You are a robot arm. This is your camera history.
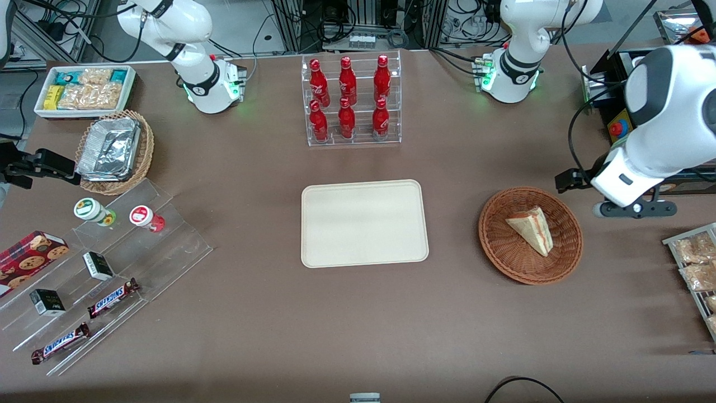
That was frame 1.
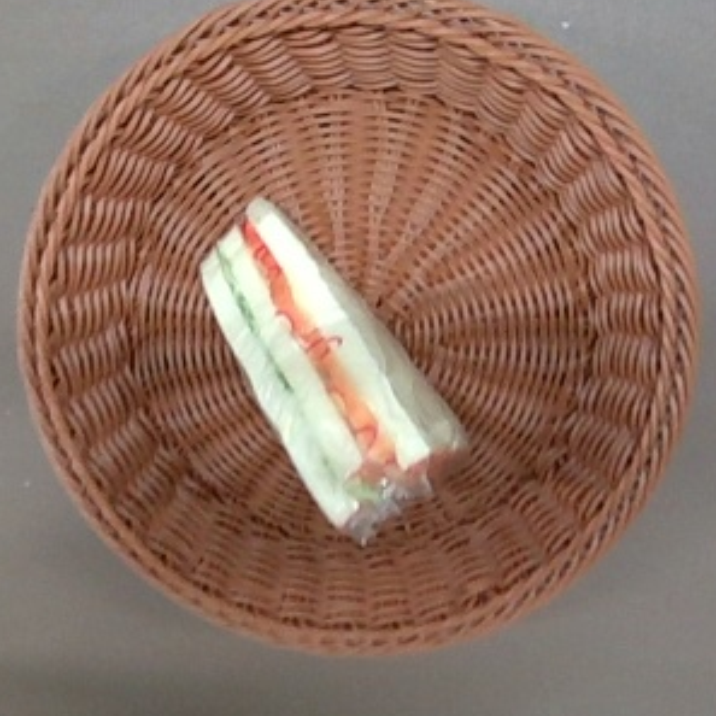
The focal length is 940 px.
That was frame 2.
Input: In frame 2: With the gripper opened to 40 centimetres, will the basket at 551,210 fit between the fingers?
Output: Yep.
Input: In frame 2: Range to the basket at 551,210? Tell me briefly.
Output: The camera depth at the basket at 551,210 is 42.2 centimetres.
